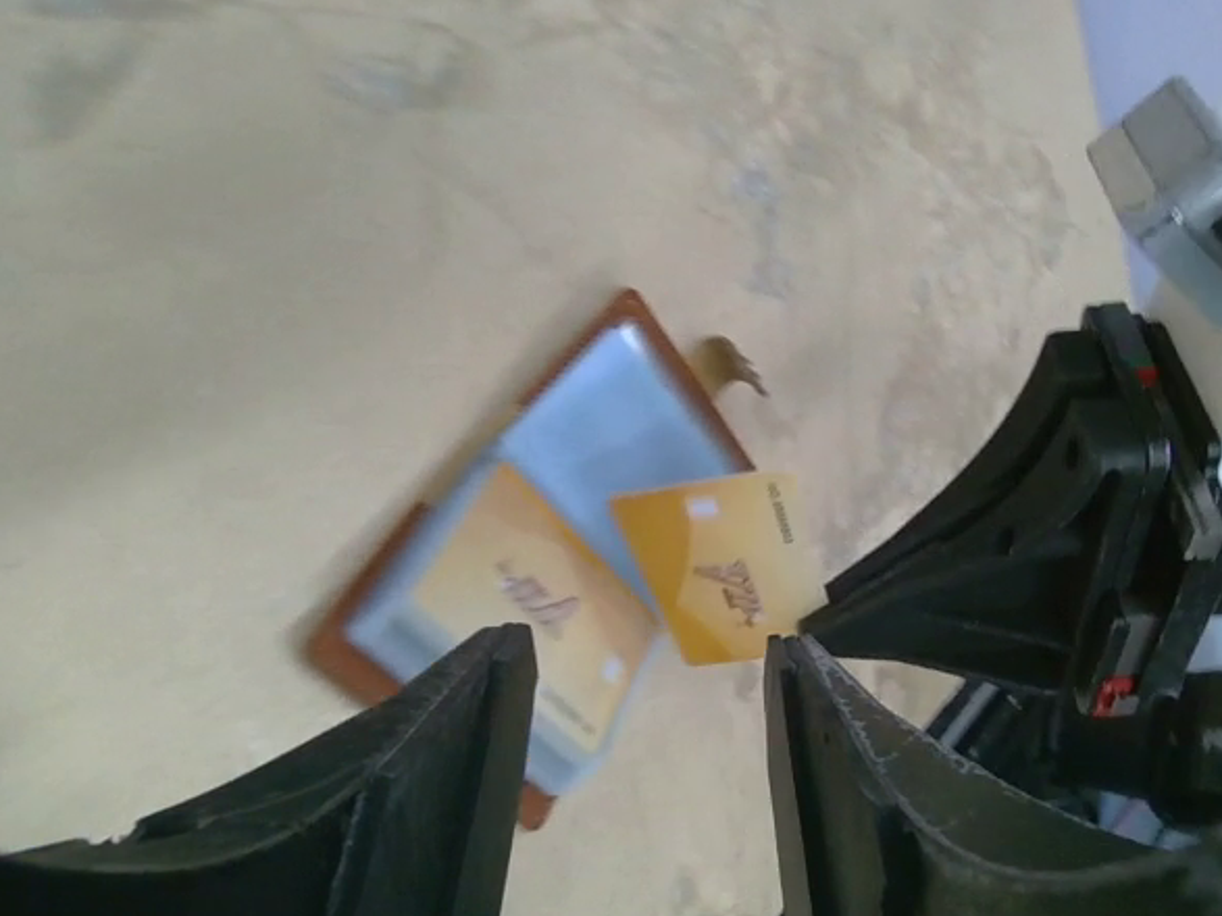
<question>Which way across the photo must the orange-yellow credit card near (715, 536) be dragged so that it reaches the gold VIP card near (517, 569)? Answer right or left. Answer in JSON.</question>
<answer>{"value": "left"}</answer>
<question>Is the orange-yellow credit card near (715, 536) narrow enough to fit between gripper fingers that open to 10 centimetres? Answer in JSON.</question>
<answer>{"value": true}</answer>
